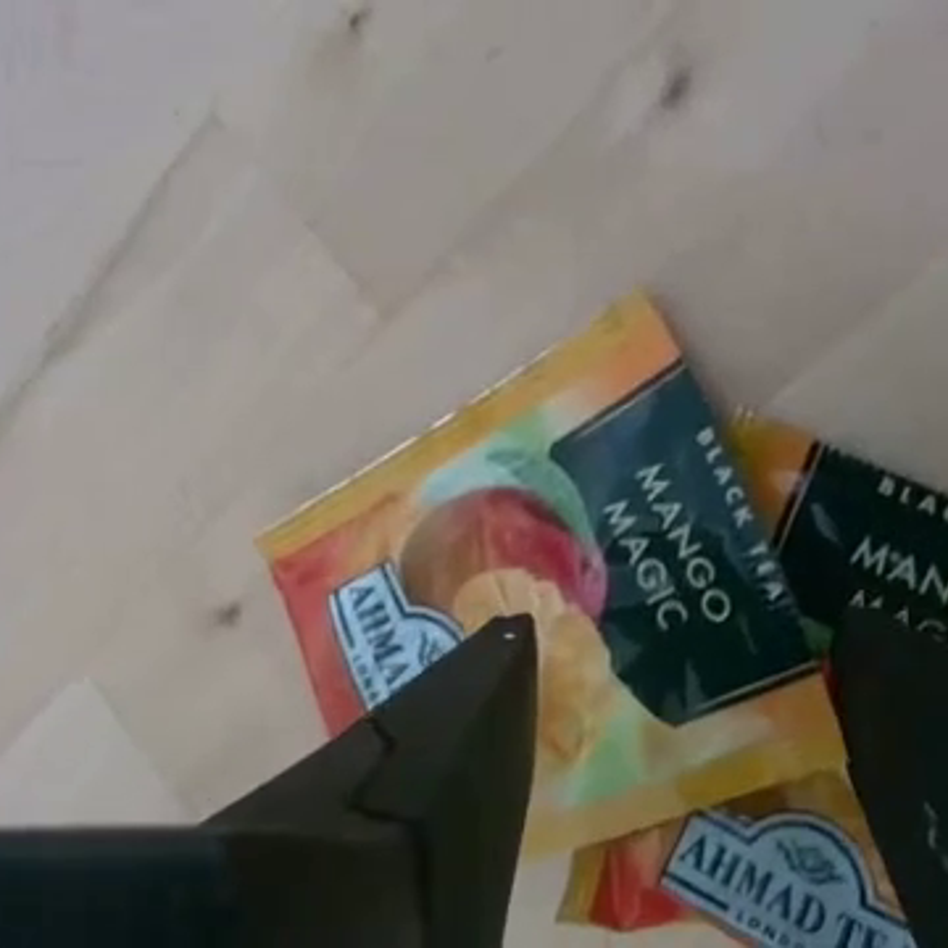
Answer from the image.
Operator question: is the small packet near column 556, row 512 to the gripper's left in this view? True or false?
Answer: true
